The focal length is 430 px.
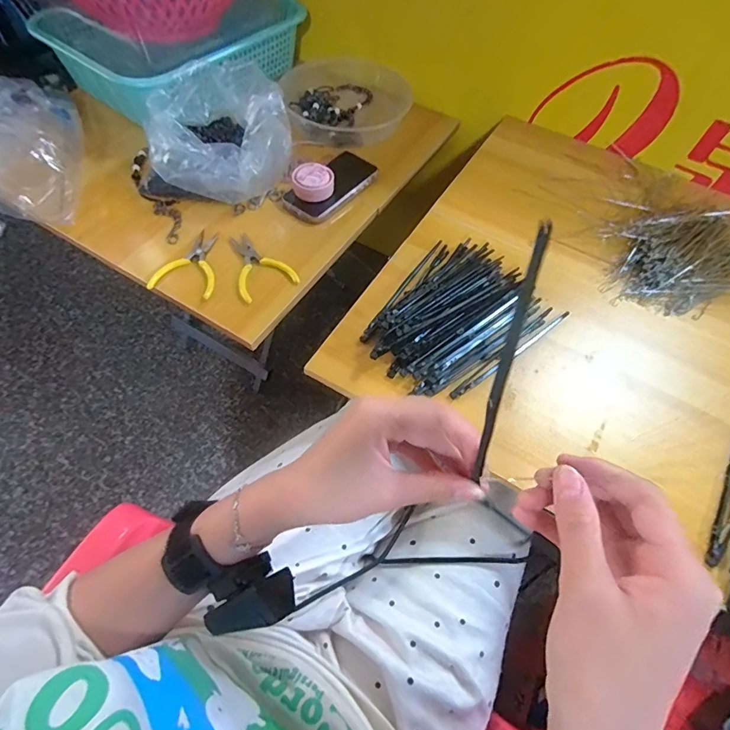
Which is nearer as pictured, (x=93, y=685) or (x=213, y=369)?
(x=93, y=685)

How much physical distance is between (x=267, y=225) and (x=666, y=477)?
0.56 m

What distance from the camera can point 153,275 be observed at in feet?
1.81

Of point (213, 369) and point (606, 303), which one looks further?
point (213, 369)

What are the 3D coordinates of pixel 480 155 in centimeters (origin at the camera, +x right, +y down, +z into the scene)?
(17.5, -32.0, 65.9)

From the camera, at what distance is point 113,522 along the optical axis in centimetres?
41.5

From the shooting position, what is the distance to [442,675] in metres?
0.39

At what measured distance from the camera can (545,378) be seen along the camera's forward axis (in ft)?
1.53

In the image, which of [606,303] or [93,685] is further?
[606,303]

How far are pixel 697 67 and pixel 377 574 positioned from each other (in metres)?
0.84

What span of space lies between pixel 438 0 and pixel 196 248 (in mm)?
550

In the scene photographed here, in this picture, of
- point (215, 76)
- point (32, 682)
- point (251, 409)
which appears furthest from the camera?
point (251, 409)

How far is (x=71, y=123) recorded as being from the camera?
0.69 m

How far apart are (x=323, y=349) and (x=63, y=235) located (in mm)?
392

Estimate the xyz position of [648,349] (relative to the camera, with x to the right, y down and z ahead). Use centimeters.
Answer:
(32.4, -1.8, 49.5)

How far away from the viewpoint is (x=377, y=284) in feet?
1.73

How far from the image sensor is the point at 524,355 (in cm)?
48.0

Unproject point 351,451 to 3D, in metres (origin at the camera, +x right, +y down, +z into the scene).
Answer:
(-0.008, 0.050, 0.250)

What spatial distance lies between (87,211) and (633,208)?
76.4 centimetres

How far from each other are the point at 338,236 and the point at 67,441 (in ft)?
2.52

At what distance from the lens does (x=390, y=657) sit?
1.261 ft

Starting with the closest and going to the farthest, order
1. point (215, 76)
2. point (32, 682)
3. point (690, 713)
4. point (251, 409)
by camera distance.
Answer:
point (32, 682) → point (690, 713) → point (215, 76) → point (251, 409)

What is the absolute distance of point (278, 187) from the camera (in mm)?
646
